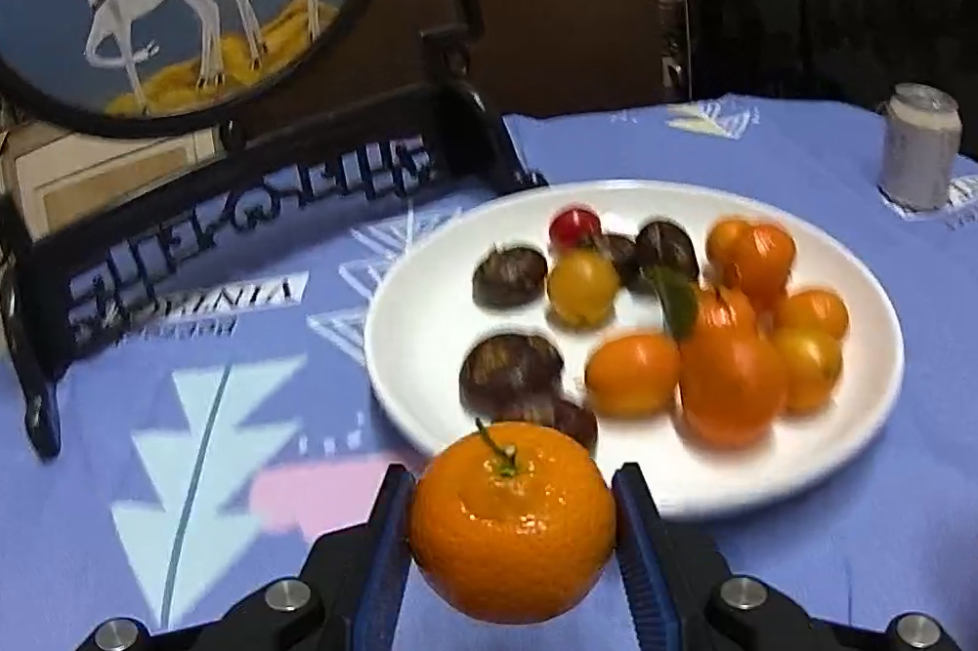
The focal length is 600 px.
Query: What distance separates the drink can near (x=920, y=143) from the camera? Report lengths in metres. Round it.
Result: 0.37 m, roughly.
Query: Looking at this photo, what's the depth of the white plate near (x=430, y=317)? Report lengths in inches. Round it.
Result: It's roughly 12 in from the lens.
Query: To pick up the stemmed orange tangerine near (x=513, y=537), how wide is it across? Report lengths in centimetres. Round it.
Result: Approximately 4 cm.
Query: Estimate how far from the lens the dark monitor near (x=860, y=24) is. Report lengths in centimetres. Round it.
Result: Approximately 94 cm.
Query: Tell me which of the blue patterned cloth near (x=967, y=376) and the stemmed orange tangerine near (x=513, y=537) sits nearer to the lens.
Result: That's the stemmed orange tangerine.
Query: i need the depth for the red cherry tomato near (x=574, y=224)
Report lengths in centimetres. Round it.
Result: 35 cm, roughly.
